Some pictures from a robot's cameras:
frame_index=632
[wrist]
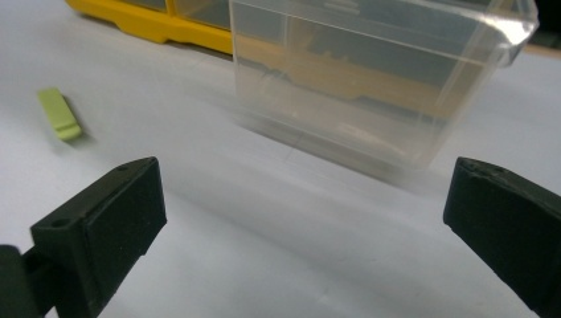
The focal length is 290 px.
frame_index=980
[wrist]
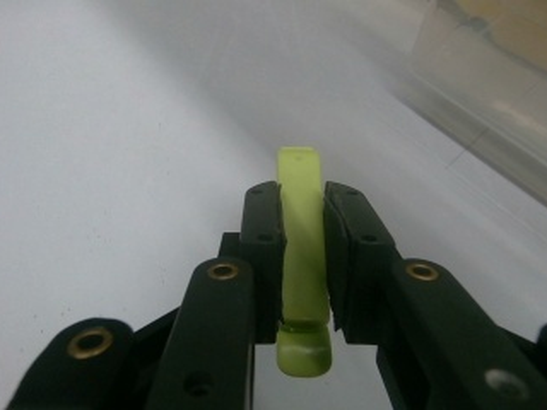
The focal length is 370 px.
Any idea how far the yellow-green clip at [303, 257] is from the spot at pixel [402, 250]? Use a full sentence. The 3D distance between the yellow-green clip at [303, 257] and the spot at pixel [402, 250] comes to 65 mm.
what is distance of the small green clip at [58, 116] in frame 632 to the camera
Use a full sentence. The small green clip at [58, 116] in frame 632 sits 182 mm from the camera.
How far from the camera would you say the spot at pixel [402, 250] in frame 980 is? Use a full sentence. The spot at pixel [402, 250] in frame 980 lies at roughly 141 mm from the camera.
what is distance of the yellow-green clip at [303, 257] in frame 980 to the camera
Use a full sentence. The yellow-green clip at [303, 257] in frame 980 is at a depth of 90 mm.
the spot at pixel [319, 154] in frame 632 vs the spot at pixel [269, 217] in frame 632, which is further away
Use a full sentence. Between the spot at pixel [319, 154] in frame 632 and the spot at pixel [269, 217] in frame 632, the greater distance from the camera belongs to the spot at pixel [319, 154] in frame 632.
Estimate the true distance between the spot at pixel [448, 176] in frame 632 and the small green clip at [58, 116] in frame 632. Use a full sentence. The 3D distance between the spot at pixel [448, 176] in frame 632 and the small green clip at [58, 116] in frame 632 comes to 250 mm.
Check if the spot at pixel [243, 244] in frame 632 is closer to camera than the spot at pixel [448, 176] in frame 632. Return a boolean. True
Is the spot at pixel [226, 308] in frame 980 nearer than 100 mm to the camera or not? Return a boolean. True
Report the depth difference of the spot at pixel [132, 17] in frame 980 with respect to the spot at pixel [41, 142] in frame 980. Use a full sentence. Behind the spot at pixel [41, 142] in frame 980, at a greater camera distance, sits the spot at pixel [132, 17] in frame 980, by 44 mm.
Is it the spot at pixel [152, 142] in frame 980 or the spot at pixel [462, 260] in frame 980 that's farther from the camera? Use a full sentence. Comparing the spot at pixel [462, 260] in frame 980 and the spot at pixel [152, 142] in frame 980, the more distant object is the spot at pixel [152, 142] in frame 980.
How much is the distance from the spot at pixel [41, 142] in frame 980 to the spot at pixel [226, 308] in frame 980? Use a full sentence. A straight line from the spot at pixel [41, 142] in frame 980 to the spot at pixel [226, 308] in frame 980 would be 146 mm long.
